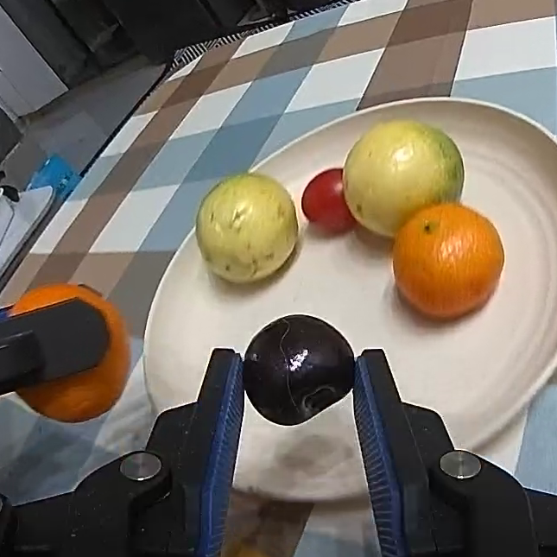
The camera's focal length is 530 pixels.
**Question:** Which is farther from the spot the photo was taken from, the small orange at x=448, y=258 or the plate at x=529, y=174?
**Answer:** The plate.

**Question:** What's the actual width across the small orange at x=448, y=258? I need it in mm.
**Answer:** About 41 mm.

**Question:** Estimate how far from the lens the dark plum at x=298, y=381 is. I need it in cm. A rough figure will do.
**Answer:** About 11 cm.

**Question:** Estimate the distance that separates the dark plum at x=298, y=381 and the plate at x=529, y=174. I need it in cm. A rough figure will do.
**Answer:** About 15 cm.

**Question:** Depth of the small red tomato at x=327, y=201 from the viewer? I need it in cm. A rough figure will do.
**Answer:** About 24 cm.

